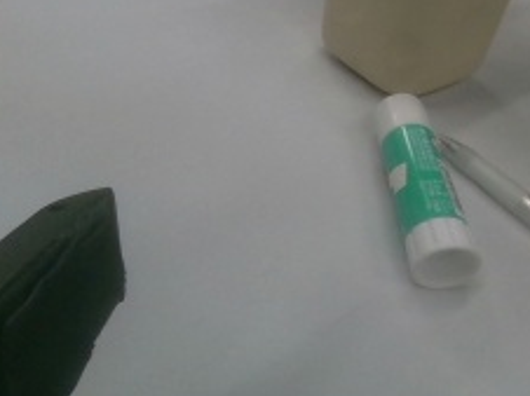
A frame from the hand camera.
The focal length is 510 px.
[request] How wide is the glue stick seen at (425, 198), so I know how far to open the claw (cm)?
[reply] 2.3 centimeters
